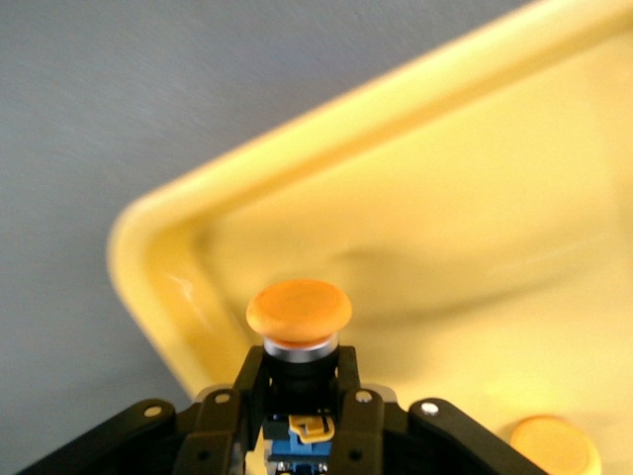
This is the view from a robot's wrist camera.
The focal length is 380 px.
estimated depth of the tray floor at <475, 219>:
174 mm.
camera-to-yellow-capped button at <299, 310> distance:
138 mm.
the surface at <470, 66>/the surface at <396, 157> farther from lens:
The surface at <396, 157>.
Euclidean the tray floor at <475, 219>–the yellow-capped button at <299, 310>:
93 mm.
